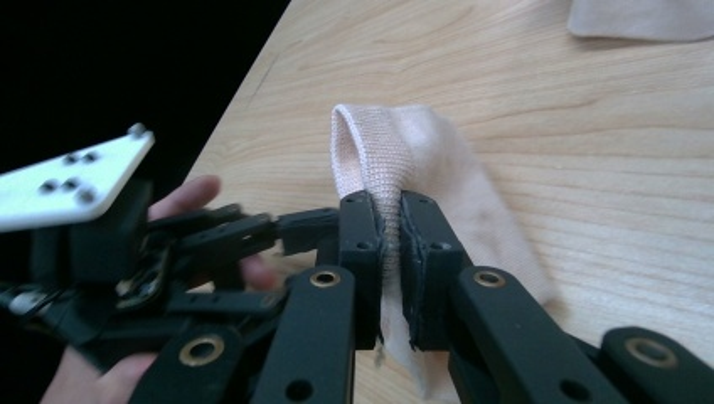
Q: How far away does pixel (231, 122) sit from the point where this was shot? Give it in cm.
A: About 48.2cm from the camera.
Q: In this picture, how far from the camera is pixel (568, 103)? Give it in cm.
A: About 16.8cm.
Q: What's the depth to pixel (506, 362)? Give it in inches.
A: Pixel (506, 362) sits about 2.0in away.
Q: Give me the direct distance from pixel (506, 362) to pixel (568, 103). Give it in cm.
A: Close to 15.5cm.
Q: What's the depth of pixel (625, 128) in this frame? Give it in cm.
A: 14.5cm from the camera.
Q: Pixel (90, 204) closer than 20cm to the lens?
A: Yes.
